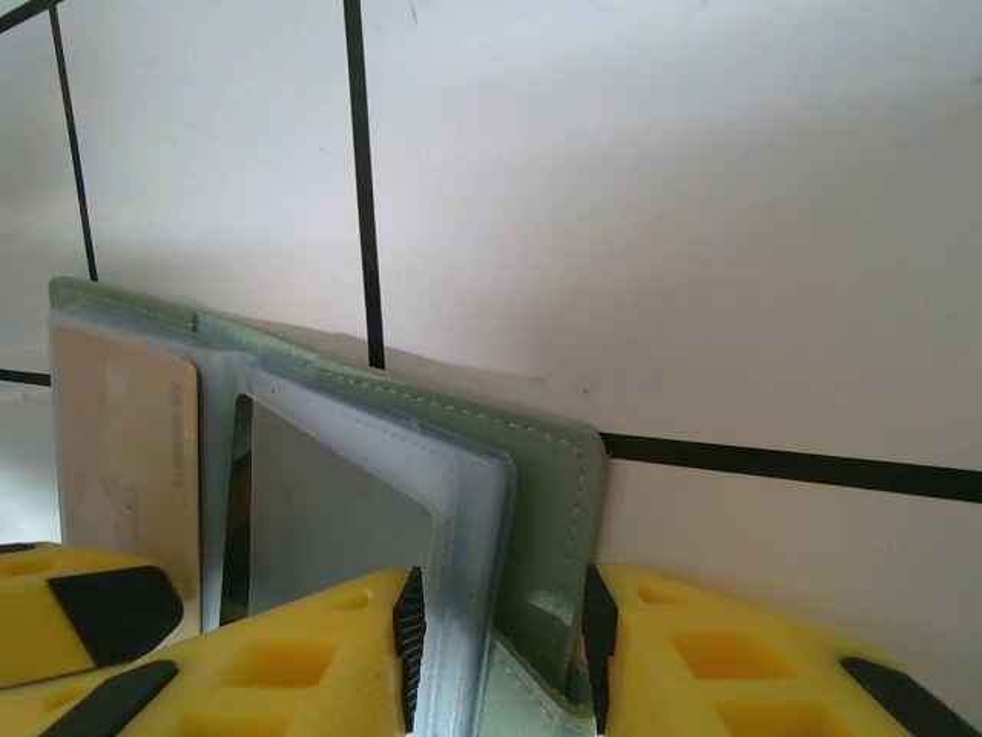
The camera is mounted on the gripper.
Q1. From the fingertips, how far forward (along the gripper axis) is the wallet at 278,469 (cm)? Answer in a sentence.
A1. The approach-axis offset between the TCP and the wallet at 278,469 is 4 cm.

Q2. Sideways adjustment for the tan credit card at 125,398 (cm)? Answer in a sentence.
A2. The left/right gap between the gripper fingers and the tan credit card at 125,398 measures 9 cm to the left.

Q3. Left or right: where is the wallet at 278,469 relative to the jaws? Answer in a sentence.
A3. To line up with the wallet at 278,469, the gripper must shift left.

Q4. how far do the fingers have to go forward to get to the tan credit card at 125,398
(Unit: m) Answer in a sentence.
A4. Projected onto the approach axis, the distance from the fingertips to the tan credit card at 125,398 comes to 0.06 m.

